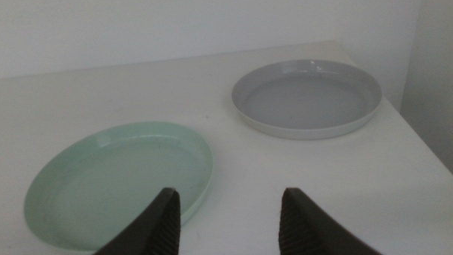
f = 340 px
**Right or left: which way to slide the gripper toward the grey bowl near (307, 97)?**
Right.

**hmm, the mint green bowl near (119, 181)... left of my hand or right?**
Left.

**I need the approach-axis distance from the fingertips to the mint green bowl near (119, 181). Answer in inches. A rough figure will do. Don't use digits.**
Eight inches.

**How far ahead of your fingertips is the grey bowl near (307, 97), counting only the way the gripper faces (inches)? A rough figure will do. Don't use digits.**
Thirteen inches.

